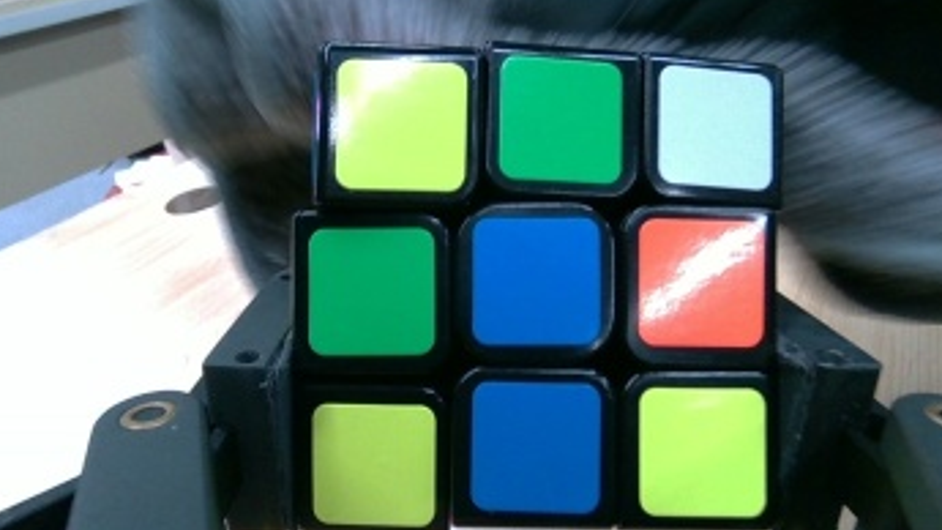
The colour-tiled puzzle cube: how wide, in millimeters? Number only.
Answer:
63
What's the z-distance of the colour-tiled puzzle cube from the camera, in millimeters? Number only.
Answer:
78
